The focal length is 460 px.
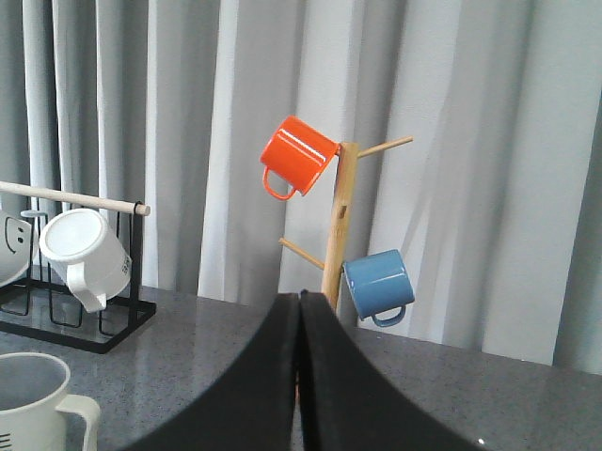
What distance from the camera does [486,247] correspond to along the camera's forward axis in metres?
0.67

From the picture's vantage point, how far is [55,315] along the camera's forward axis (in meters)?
0.64

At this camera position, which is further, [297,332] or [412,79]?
[412,79]

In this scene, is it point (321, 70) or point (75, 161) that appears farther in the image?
point (75, 161)

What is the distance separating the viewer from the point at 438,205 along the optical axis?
648mm

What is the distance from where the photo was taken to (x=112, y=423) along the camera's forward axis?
0.46 m

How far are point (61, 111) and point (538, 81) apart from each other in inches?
28.65

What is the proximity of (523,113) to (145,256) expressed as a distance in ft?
2.02

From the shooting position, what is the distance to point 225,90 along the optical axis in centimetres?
68.3

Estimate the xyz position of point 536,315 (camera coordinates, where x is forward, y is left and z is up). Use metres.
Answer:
(0.651, -0.333, -0.140)

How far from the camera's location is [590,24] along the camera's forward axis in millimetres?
566

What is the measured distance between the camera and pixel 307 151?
0.51 meters

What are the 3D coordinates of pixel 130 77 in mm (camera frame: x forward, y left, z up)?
(768, 276, 226)

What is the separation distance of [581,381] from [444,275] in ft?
0.73

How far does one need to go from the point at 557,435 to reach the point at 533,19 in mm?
503

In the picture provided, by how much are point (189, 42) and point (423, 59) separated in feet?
1.18

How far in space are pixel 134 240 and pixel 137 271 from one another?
0.160ft

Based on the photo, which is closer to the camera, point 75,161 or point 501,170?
point 501,170

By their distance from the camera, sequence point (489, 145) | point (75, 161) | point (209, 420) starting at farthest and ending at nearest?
point (75, 161) → point (489, 145) → point (209, 420)

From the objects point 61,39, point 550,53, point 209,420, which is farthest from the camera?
point 61,39

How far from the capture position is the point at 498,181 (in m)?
0.65

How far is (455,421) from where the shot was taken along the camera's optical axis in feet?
1.71

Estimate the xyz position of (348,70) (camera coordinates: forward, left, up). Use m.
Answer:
(0.656, -0.072, 0.203)
